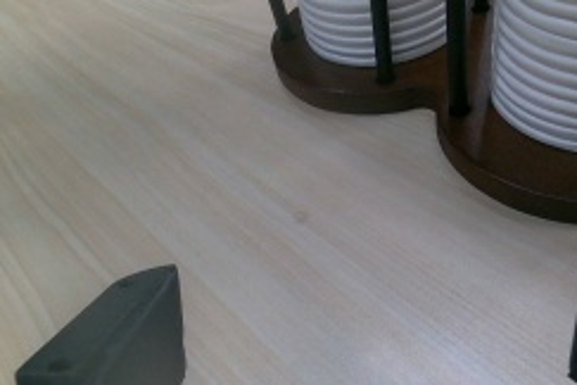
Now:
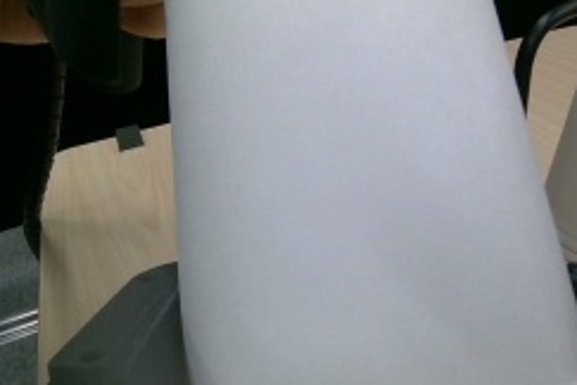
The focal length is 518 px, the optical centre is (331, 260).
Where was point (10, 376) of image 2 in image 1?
out of view
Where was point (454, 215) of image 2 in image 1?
out of view
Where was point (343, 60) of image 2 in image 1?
out of view
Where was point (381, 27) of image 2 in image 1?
out of view
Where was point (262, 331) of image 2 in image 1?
out of view
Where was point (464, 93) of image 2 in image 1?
out of view
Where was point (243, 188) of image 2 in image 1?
out of view
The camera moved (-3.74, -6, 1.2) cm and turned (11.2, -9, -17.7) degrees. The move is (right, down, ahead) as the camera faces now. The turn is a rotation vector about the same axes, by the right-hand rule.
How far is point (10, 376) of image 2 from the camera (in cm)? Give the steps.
Match in image 1: out of view, so can't triangulate
Estimated depth ≈ 109.3 cm
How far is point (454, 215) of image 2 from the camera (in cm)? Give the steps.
Match in image 1: out of view, so can't triangulate
Estimated depth ≈ 5.8 cm
